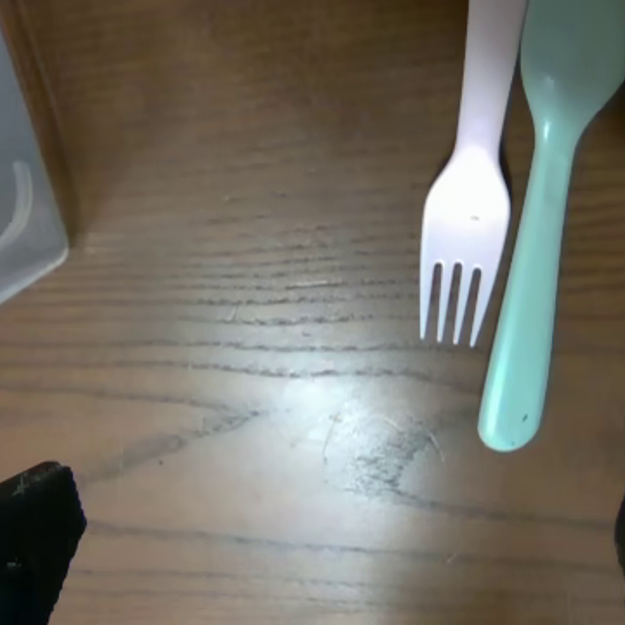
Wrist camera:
### Which sits closer to the frame's right border: the mint spoon at pixel column 578, row 32 or the white fork at pixel column 467, row 214?
the mint spoon

### After the wrist spins the camera 180 degrees about its viewing axis, where does the white fork at pixel column 467, row 214 appear, left or right?
left

### Would the right arm have the shorter reach to the mint spoon at pixel column 578, row 32, if arms stood at the photo's left and right edges?
yes

